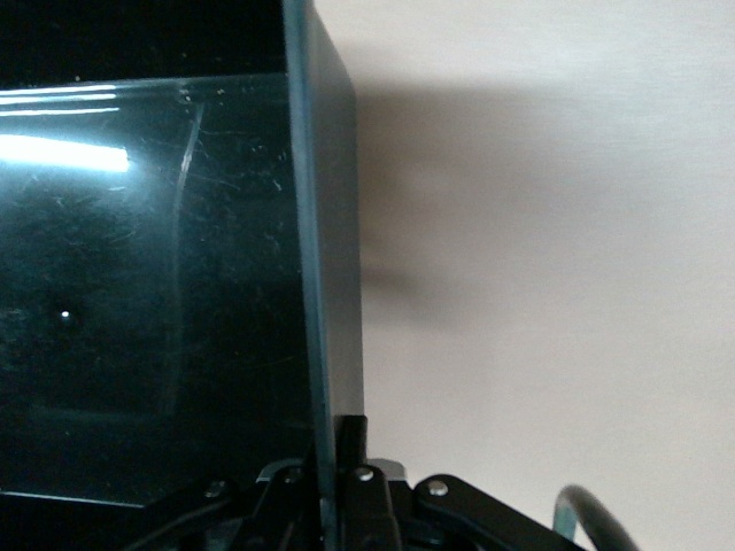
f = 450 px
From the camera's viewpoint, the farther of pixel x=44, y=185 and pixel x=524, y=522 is pixel x=44, y=185.
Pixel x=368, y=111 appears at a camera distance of 22 cm.
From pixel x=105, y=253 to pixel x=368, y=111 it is 15 cm.
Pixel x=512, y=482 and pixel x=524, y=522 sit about 21 cm from each other.
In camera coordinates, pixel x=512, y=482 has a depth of 28 cm.
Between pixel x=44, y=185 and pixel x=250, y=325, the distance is 12 cm.
